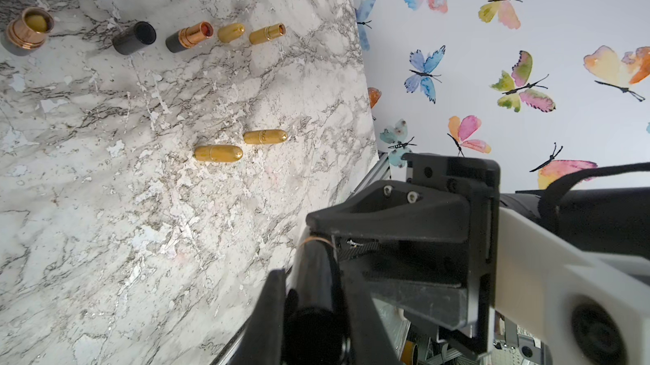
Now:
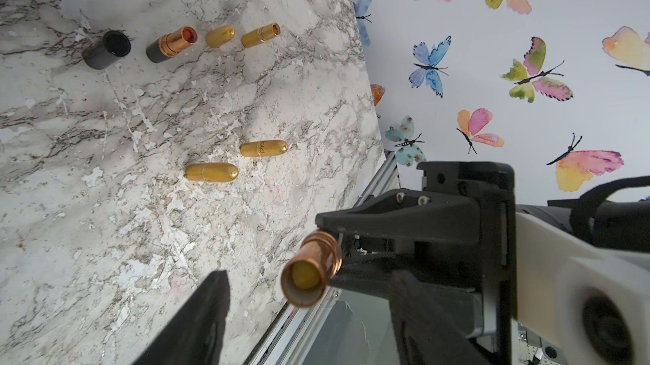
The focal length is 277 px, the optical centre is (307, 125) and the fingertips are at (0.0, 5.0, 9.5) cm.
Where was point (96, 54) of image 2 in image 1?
[125, 41]
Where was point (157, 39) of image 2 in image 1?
[177, 32]
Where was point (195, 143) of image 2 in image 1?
[203, 127]
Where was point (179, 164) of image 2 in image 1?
[189, 144]
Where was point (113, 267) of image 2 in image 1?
[129, 229]
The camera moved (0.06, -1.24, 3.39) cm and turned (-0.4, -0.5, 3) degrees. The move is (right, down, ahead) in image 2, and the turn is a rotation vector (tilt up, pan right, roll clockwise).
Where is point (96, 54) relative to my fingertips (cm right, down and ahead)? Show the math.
Match in image 1: (125, 41)
Lens distortion: small
With the camera's turn undone = (125, 41) rotated by (0.4, 0.5, -3) degrees = (124, 49)
Disparity in x = 124 - 96 = 28 px
Pixels from centre = 124 - 307 = -183 px
Depth = (focal length * move right - pixels from centre * move ahead) / disparity = (277 * 0.06 - (-183) * 3.39) / 28 = (16.62 - (-620.37)) / 28 = 636.99 / 28 = 22.7 cm
Right of the camera ~ -17.3 cm
Down from the camera ~ -5.5 cm
Offset = (right, down, depth) - fingertips = (-17.3, -5.5, 22.7) - (0.0, 5.0, 9.5) = (-17.3, -10.5, 13.2) cm
Is that point where the fingertips would close? no
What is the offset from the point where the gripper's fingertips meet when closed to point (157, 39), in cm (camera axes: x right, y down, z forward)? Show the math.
Match in image 1: (177, 32)
Lens distortion: small
With the camera's turn undone = (177, 32) rotated by (0.4, 0.5, -3) degrees = (175, 37)
Disparity in x = 175 - 157 = 18 px
Pixels from centre = 175 - 307 = -132 px
Depth = (focal length * move right - pixels from centre * move ahead) / disparity = (277 * 0.06 - (-132) * 3.39) / 18 = (16.62 - (-447.48)) / 18 = 464.1 / 18 = 25.8 cm
Right of the camera ~ -14.0 cm
Down from the camera ~ -7.5 cm
Offset = (right, down, depth) - fingertips = (-14.0, -7.5, 25.8) - (0.0, 5.0, 9.5) = (-14.0, -12.5, 16.3) cm
Is that point where the fingertips would close? no
